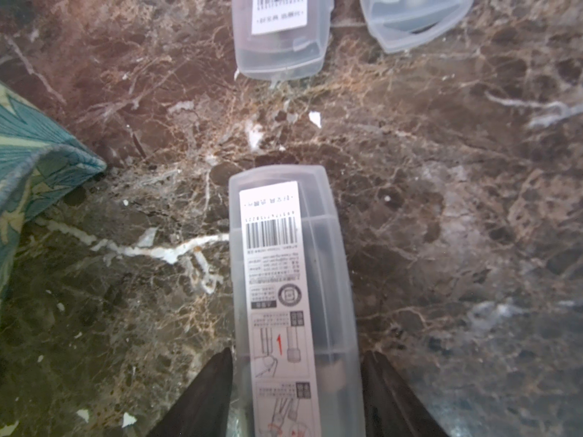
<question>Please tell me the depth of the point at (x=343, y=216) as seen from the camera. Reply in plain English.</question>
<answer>The distance between the lens and the point at (x=343, y=216) is 106 millimeters.</answer>
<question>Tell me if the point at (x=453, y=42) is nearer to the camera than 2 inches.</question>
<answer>no</answer>
